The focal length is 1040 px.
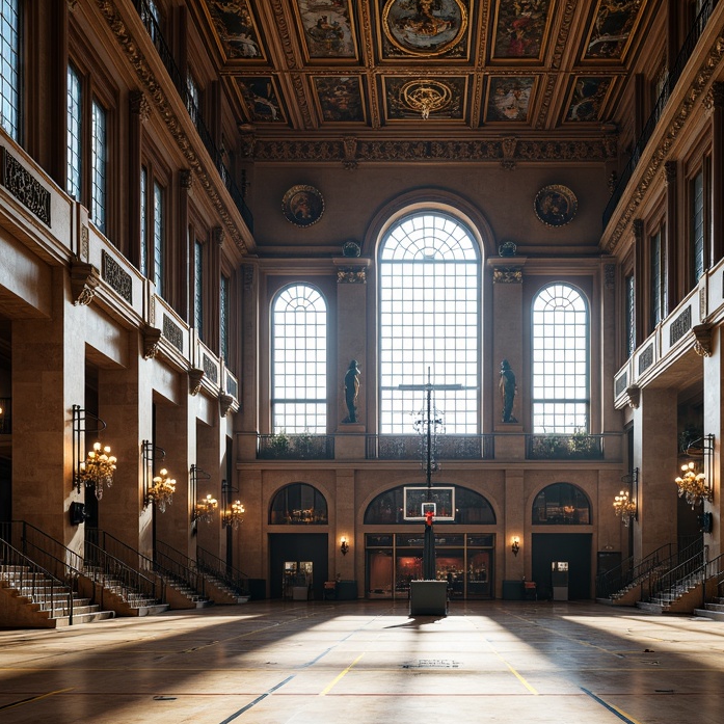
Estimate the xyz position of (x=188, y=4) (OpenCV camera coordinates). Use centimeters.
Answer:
(-546, -1129, 3401)

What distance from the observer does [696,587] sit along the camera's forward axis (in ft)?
86.5

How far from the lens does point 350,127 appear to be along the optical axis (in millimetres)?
43413

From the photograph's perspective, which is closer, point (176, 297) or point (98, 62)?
point (98, 62)

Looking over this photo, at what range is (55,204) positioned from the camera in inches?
899

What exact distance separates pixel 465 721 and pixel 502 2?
30.2 m

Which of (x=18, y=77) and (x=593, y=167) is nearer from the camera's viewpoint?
(x=18, y=77)

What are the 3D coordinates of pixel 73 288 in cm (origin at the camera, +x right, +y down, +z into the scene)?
(-649, -165, 2408)

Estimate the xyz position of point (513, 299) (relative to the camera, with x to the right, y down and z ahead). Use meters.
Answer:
(6.22, -2.55, 42.49)

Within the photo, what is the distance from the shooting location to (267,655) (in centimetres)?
1418

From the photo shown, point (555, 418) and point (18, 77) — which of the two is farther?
point (555, 418)

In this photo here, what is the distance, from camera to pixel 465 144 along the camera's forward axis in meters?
43.6

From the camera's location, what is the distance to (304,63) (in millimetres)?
38337

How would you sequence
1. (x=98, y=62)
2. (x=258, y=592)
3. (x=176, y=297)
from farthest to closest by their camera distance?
(x=258, y=592) → (x=176, y=297) → (x=98, y=62)

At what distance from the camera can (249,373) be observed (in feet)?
141

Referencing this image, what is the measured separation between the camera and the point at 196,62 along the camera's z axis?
119 ft

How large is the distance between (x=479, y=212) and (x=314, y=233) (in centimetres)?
689

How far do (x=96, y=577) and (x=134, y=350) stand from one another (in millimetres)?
6889

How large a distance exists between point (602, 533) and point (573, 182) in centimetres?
1453

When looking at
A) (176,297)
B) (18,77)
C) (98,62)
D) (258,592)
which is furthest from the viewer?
(258,592)

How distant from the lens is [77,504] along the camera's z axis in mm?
23728

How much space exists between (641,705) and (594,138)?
36.9 meters

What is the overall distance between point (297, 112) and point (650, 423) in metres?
18.5
